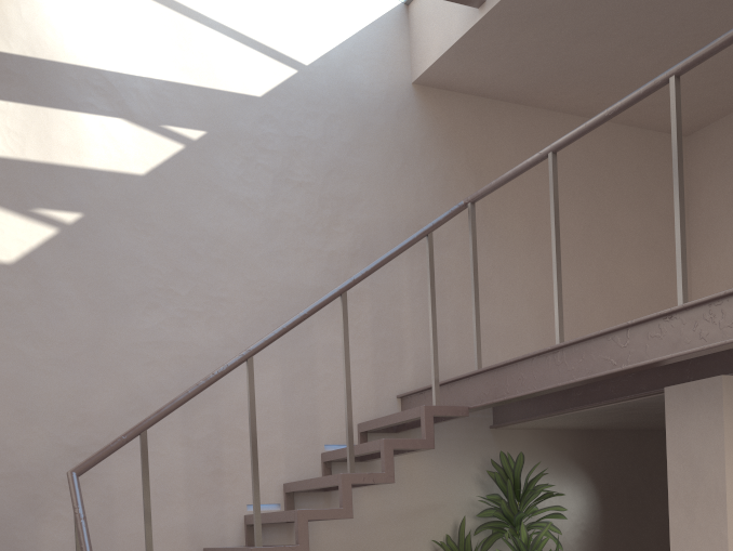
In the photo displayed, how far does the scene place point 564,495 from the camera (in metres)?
6.72

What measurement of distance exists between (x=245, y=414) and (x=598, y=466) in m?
2.63

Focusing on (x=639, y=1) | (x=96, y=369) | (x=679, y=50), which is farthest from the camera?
(x=679, y=50)

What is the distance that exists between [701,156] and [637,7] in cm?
200

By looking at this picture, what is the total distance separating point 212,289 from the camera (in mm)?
6041

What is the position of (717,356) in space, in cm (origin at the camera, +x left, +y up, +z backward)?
(-171, -37, -478)

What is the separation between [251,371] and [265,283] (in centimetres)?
122

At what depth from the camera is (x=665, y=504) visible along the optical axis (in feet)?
23.2

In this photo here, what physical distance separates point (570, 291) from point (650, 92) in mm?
2841

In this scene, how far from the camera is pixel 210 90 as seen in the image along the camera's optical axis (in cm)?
635

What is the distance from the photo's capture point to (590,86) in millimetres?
7036

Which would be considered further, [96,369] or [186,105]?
[186,105]

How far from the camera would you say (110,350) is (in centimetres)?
571

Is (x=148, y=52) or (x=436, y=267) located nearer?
(x=148, y=52)

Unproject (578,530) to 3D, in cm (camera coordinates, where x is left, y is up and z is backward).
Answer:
(-150, -175, -670)

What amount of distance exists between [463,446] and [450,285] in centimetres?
107

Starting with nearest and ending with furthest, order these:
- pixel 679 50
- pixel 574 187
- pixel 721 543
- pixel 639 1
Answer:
pixel 721 543 → pixel 639 1 → pixel 679 50 → pixel 574 187

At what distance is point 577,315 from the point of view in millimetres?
7114

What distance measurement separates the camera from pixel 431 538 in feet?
20.4

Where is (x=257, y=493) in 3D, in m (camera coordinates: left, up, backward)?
(0.56, -1.07, -4.90)

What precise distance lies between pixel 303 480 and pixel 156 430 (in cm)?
88

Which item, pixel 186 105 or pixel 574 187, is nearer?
pixel 186 105

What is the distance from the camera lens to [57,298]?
567 cm
